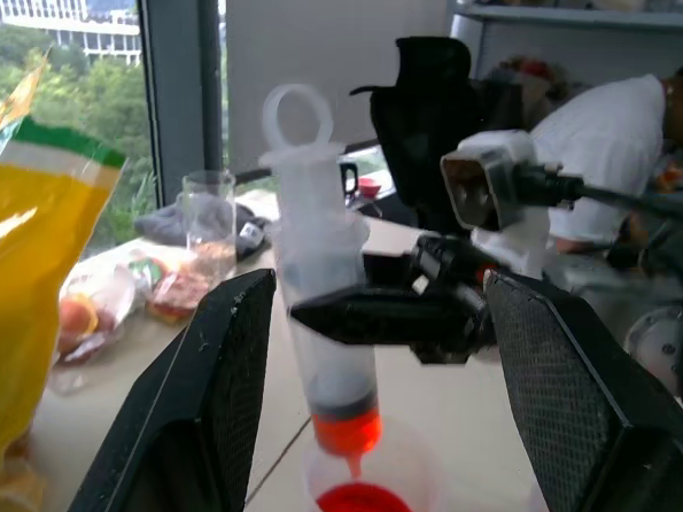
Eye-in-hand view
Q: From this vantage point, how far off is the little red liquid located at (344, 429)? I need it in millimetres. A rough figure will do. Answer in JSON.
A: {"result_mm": 224}
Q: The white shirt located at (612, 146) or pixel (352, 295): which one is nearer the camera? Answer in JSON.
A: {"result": "pixel (352, 295)"}
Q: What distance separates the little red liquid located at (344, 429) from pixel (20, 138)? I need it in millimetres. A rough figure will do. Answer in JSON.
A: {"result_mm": 291}
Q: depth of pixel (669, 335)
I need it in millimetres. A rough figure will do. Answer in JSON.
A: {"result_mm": 230}
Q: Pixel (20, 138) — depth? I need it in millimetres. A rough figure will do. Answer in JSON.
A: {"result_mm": 306}
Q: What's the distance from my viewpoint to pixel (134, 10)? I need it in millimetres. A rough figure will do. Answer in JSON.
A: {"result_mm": 973}
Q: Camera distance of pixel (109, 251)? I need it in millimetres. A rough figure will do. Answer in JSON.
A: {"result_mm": 585}
